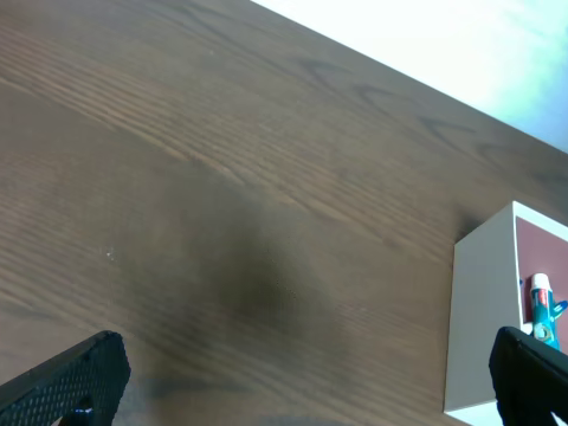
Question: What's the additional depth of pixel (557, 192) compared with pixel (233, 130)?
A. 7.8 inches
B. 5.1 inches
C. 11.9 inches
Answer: B. 5.1 inches

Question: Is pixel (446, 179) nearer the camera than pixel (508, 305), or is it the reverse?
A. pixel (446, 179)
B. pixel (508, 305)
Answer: B. pixel (508, 305)

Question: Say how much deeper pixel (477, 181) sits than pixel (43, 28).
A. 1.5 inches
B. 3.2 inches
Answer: B. 3.2 inches

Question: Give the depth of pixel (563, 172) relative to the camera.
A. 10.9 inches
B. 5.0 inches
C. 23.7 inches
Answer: C. 23.7 inches

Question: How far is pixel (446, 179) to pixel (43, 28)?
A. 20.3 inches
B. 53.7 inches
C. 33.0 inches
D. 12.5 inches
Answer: A. 20.3 inches

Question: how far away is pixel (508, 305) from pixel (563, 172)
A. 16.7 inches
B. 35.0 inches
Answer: A. 16.7 inches

